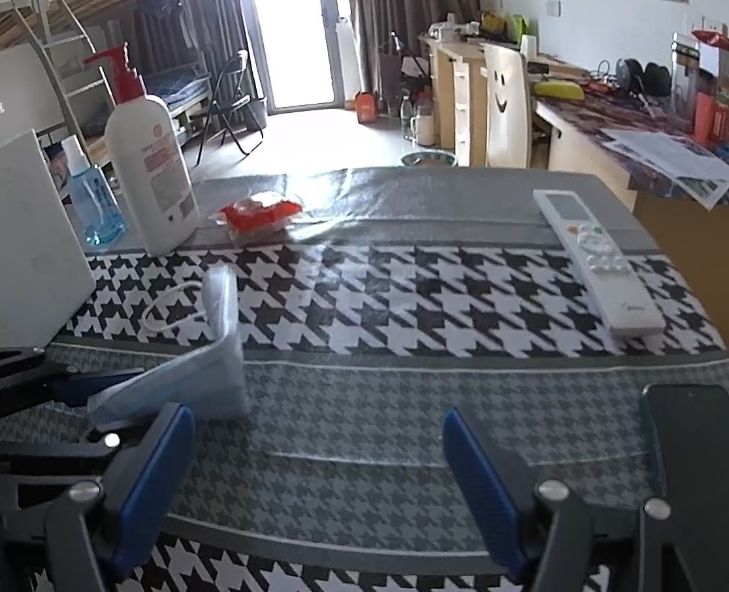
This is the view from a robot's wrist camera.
<question>whats closer to the camera point (x=380, y=519) or point (x=258, y=31)
Tell me briefly.</question>
<answer>The closer one is point (x=380, y=519).</answer>
<question>5 m: is point (x=323, y=76) farther than that from the camera?</question>
<answer>No.</answer>
<question>Compute the depth of point (x=143, y=3) in camera coordinates. Tell me briefly.</question>
<answer>Around 1.96 m.</answer>
<question>For this image, determine the depth of point (x=141, y=41). Tell me briefly.</question>
<answer>About 2.94 m from the camera.</answer>
